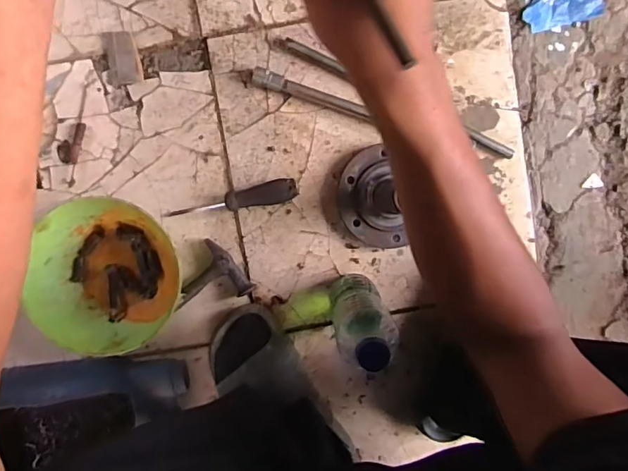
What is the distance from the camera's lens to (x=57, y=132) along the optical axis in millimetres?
630

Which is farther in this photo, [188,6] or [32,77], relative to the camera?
[188,6]

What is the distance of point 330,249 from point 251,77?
24.5cm

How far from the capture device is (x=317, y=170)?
65.0 centimetres

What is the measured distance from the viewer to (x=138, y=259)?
2.108 ft

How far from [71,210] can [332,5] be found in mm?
479

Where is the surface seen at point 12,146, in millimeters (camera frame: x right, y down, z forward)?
(-154, -45, 250)

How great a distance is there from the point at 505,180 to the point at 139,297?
1.676 ft

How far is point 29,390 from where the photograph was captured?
1.919 feet

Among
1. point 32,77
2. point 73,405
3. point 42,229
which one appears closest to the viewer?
point 32,77

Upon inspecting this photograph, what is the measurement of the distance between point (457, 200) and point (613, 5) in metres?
0.52

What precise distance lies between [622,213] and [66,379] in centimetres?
75.6

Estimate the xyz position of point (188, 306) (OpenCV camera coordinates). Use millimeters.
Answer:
(-170, 96, 665)

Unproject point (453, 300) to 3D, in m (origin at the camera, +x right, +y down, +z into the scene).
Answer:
(0.105, 0.049, 0.373)

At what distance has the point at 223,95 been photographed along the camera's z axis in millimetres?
636

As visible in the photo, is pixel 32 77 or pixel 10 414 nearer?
pixel 32 77

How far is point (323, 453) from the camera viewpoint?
1.925 ft

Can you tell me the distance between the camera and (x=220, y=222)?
653 mm

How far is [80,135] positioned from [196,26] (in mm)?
205

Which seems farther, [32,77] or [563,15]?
[563,15]

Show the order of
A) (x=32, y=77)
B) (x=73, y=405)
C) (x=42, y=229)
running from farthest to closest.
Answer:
(x=73, y=405)
(x=42, y=229)
(x=32, y=77)

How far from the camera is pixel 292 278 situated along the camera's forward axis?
66.1cm

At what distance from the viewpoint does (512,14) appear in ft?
2.11
